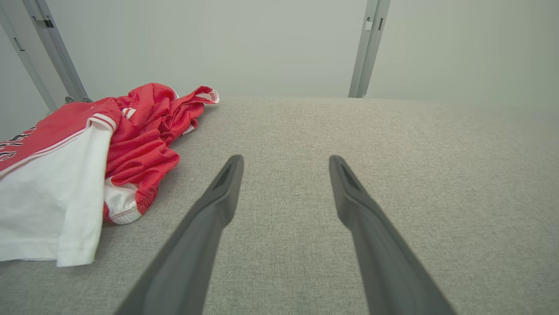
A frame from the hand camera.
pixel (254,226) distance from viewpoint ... 8 inches
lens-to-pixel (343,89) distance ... 31 inches
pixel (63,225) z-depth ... 6 inches
